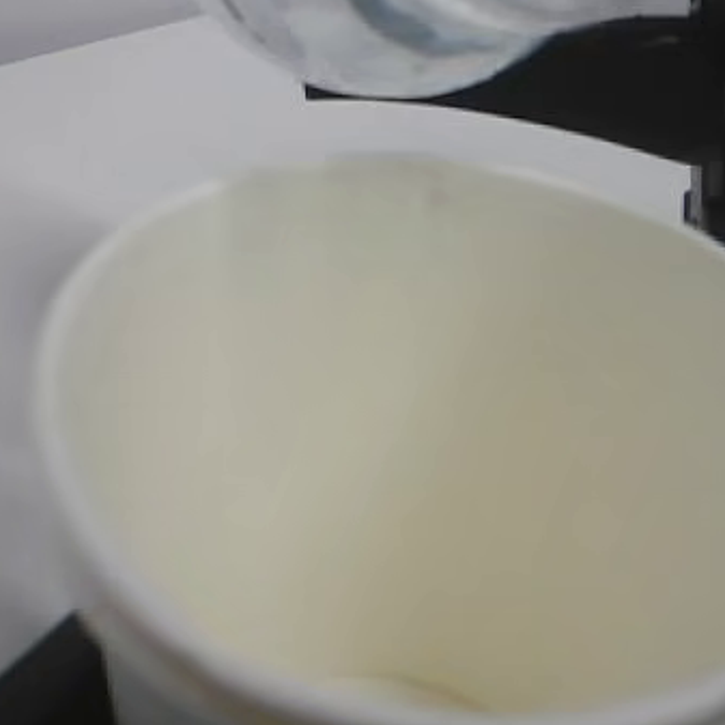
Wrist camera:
What side-to-side motion aligns the claw with the cup at (459, 532)?
6 mm right
how far is the cup at (459, 532) in front of gripper along the direction its pointing
[A] 64 mm
[B] 114 mm
[C] 20 mm
[D] 36 mm
C
In the wrist cam view, is the cup at (459, 532) up or down from where the gripper points, and by how much?
3 mm up
